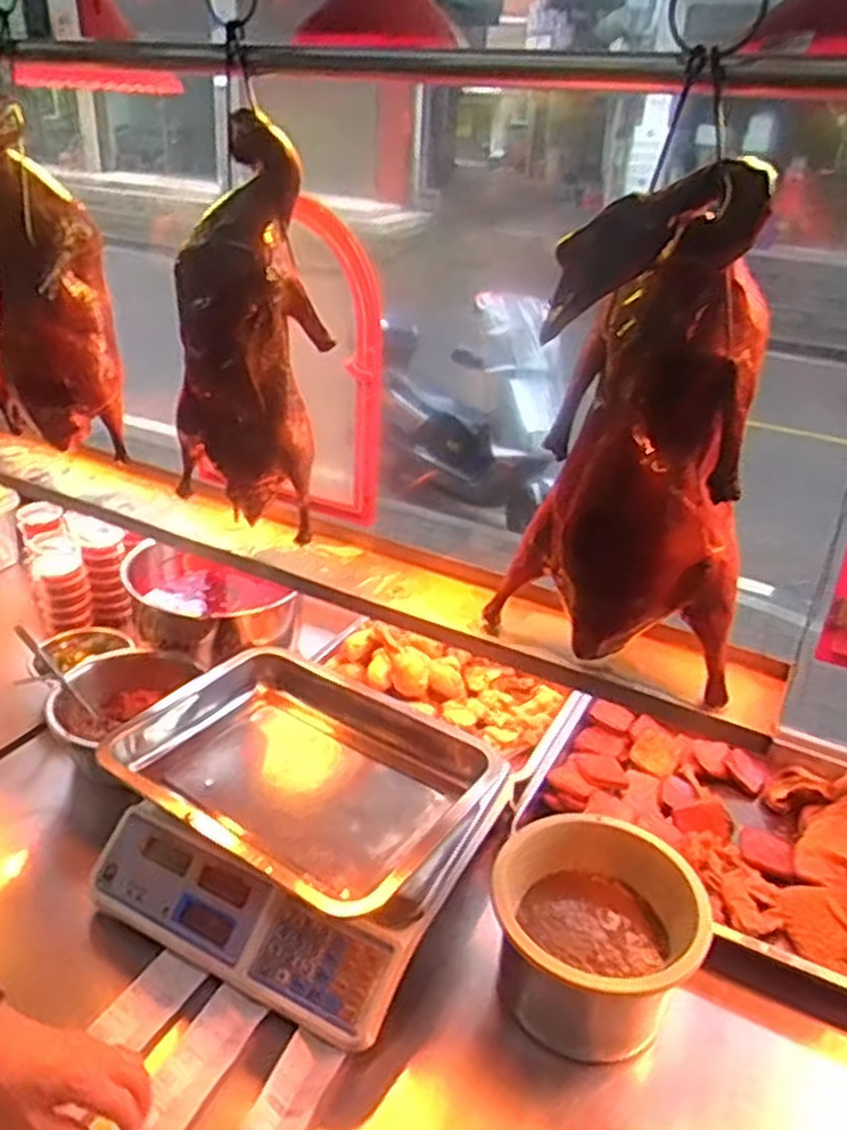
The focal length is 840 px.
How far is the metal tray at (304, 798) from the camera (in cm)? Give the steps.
Edge pixels: (139, 717), (429, 898)
Real size ≈ 36.7 cm
Size in the image = sqrt((429 - 139)^2 + (898 - 717)^2) = 342 px
Depth = focal length * real size / size in the image = 840 * 36.7 / 342 = 90.1 cm
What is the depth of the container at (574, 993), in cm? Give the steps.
Edge pixels: (600, 817), (600, 1064)
Real size ≈ 23.0 cm
Size in the image = 1064 - 817 = 247 px
Depth = focal length * real size / size in the image = 840 * 23.0 / 247 = 78.2 cm
